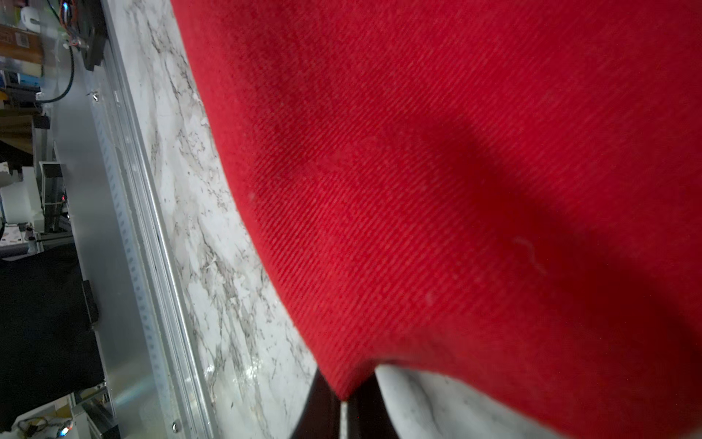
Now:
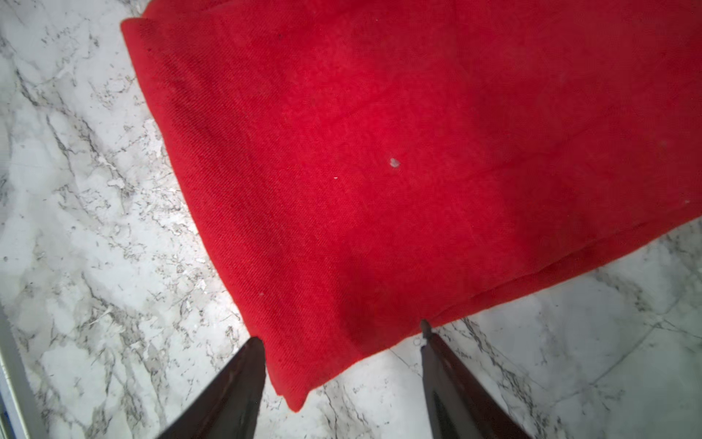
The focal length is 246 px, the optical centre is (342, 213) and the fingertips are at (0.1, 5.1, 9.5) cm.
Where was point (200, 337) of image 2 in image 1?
[279, 315]
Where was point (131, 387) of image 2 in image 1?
[234, 340]
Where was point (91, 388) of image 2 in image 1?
[212, 326]
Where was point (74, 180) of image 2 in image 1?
[183, 124]
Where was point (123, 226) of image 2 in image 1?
[214, 170]
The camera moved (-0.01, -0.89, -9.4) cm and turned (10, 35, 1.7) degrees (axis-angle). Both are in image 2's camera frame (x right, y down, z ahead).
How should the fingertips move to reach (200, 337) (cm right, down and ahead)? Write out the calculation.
Same point in image 1: (279, 315)
Lens distortion: small
With the camera's turn undone = (279, 315) rotated by (-10, -35, -1.7) degrees = (34, 451)
Shift in x = 34 − 200 = -166 px
Pixels from centre = 34 − 342 = -308 px
Depth = (focal length × move right − pixels from centre × move ahead) / shift = (246 × (-0.01) − (-308) × (-9.4)) / (-166) = (-2.46 − 2895.2) / (-166) = -2897.66 / (-166) = 17.5 cm
Right of the camera ≈ -10.1 cm
Down from the camera ≈ 8.2 cm
Offset = (right, down, depth) − fingertips = (-10.1, 8.2, 17.5) − (0.1, 5.1, 9.5) = (-10.2, 3.1, 8.0) cm
Between the fingers? no
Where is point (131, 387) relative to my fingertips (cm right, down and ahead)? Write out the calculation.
Same point in image 1: (234, 340)
Lens distortion: small
With the camera's turn undone = (234, 340) rotated by (-10, -35, -1.7) degrees = (-118, 561)
Shift in x = -118 − 131 = -249 px
Pixels from centre = -118 − 342 = -460 px
Depth = (focal length × move right − pixels from centre × move ahead) / shift = (246 × (-0.01) − (-460) × (-9.4)) / (-249) = (-2.46 − 4324) / (-249) = -4326.46 / (-249) = 17.4 cm
Right of the camera ≈ -15.0 cm
Down from the camera ≈ 11.5 cm
Offset = (right, down, depth) − fingertips = (-15.0, 11.5, 17.4) − (0.1, 5.1, 9.5) = (-15.1, 6.4, 7.9) cm
Between the fingers? no
